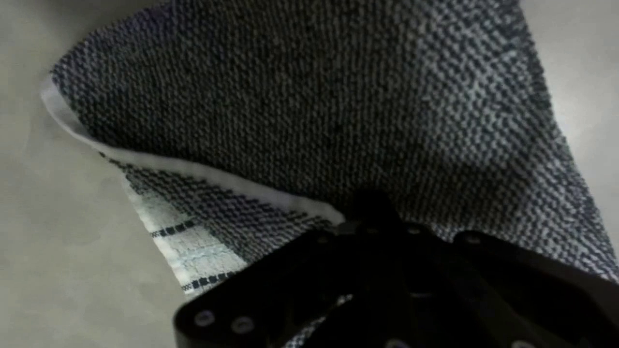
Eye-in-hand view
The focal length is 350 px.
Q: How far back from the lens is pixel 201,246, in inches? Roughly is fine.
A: About 8 in
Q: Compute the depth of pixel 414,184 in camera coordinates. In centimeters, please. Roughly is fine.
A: About 16 cm
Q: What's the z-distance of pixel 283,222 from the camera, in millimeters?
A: About 172 mm
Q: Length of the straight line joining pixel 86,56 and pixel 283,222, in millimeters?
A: About 118 mm
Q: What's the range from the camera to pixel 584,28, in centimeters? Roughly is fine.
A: About 15 cm
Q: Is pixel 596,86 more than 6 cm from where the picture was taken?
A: Yes
